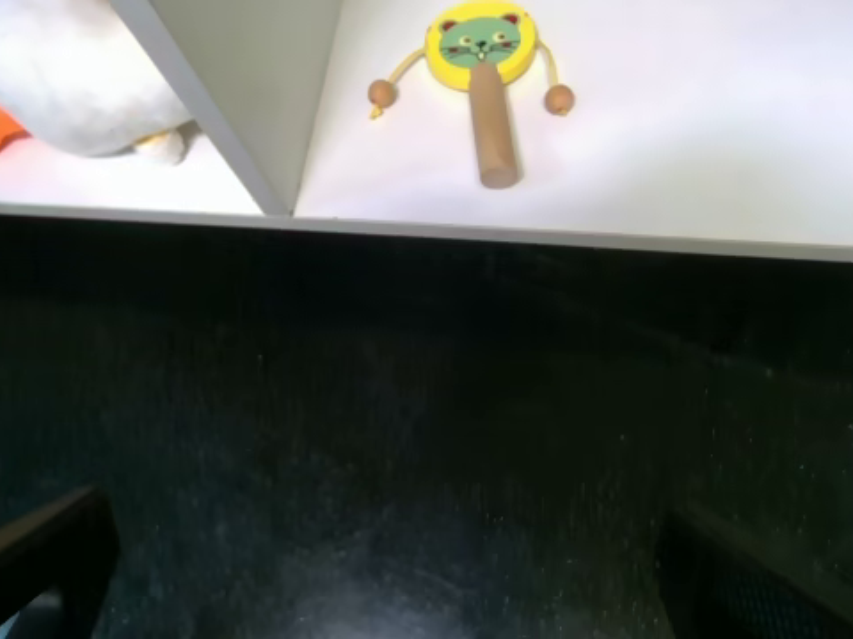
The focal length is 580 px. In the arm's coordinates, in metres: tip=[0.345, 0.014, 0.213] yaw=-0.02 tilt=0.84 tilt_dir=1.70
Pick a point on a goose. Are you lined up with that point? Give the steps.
Goose: pixel (79, 89)
Spot straight below the gripper: (462, 521)
Error right in the image ≈ -0.143 m
Error up in the image ≈ 0.160 m
Image right, in the arm's axes = (cos(yaw), sin(yaw)) = (cos(-0.02), sin(-0.02)) = (1.000, -0.020)
Image up, in the arm's axes = (-sin(yaw), cos(yaw)) = (0.020, 1.000)
Move = error right * image right + error up * image up = -0.143 * (1.000, -0.020) + 0.160 * (0.020, 1.000) = (-0.140, 0.163) m
Target = tip + move = (0.345, 0.014) + (-0.140, 0.163) = (0.205, 0.177) m
Distance to move = sqrt((-0.140)^2 + 0.163^2) = 0.215 m
Lined up (within 0.02 m)? 0.215 >= 0.02, so no
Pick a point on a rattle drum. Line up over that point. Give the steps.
Rattle drum: pixel (486, 73)
Spot straight below the gripper: (462, 521)
Error right in the image ≈ 0.019 m
Error up in the image ≈ 0.187 m
Image right, in the arm's axes = (cos(yaw), sin(yaw)) = (cos(-0.02), sin(-0.02)) = (1.000, -0.020)
Image up, in the arm's axes = (-sin(yaw), cos(yaw)) = (0.020, 1.000)
Move = error right * image right + error up * image up = 0.019 * (1.000, -0.020) + 0.187 * (0.020, 1.000) = (0.023, 0.187) m
Target = tip + move = (0.345, 0.014) + (0.023, 0.187) = (0.368, 0.201) m
Distance to move = sqrt(0.023^2 + 0.187^2) = 0.188 m
Lined up to begin with (within 0.02 m)? 0.188 >= 0.02, so no
